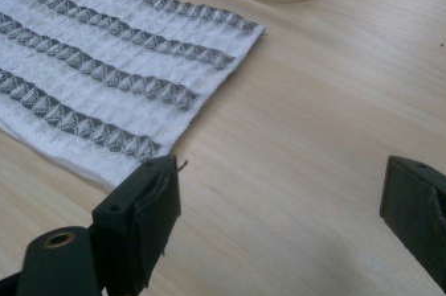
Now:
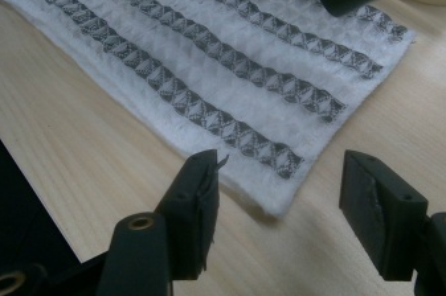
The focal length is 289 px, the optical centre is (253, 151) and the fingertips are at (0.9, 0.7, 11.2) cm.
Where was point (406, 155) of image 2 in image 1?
[260, 128]
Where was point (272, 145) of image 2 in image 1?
[137, 139]
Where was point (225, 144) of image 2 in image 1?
[95, 145]
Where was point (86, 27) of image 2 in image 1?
out of view
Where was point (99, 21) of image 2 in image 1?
out of view
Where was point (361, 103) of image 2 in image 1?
[216, 91]
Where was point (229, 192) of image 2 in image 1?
[96, 184]
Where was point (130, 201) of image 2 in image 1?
[11, 215]
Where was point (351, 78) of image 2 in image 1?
[206, 71]
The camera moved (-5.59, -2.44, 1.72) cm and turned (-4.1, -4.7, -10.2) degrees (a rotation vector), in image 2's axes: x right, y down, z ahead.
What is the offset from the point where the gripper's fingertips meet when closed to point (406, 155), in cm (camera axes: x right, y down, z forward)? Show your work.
Match in image 1: (260, 128)
Lens distortion: small
With the camera's turn undone = (260, 128) rotated by (4.1, 4.7, 10.2) degrees = (290, 111)
Parallax in x = 290 - 406 = -116 px
Pixels from centre = 290 - 253 = 37 px
Depth = (focal length · move right - pixels from centre · move ahead) / parallax = (289 · (-5.59) - 37 · 1.72) / (-116) = (-1615.51 - 63.64) / (-116) = -1679.15 / (-116) = 14.5 cm
Right of the camera = (x - centre x) · depth / focal length = (406 - 253) · 14.5 / 289 = 7.7 cm
Down from the camera = (y - centre y) · depth / focal length = (155 - 151) · 14.5 / 289 = 0.2 cm
From the fingertips = (right, down, depth) - fingertips = (7.7, 0.2, 14.5) - (0.9, 0.7, 11.2) = (6.8, -0.5, 3.3) cm
If I closed now, would that point be between the fingertips? no
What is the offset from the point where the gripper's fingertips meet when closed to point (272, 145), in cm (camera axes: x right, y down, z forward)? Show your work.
Match in image 1: (137, 139)
Lens distortion: small
With the camera's turn undone = (137, 139) rotated by (4.1, 4.7, 10.2) degrees = (168, 101)
Parallax in x = 168 - 272 = -104 px
Pixels from centre = 168 - 253 = -85 px
Depth = (focal length · move right - pixels from centre · move ahead) / parallax = (289 · (-5.59) - (-85) · 1.72) / (-104) = (-1615.51 - (-146.2)) / (-104) = -1469.31 / (-104) = 14.1 cm
Right of the camera = (x - centre x) · depth / focal length = (272 - 253) · 14.1 / 289 = 0.9 cm
Down from the camera = (y - centre y) · depth / focal length = (145 - 151) · 14.1 / 289 = -0.3 cm
From the fingertips = (right, down, depth) - fingertips = (0.9, -0.3, 14.1) - (0.9, 0.7, 11.2) = (0.0, -1.0, 2.9) cm
If I closed now, would that point be between the fingertips? no
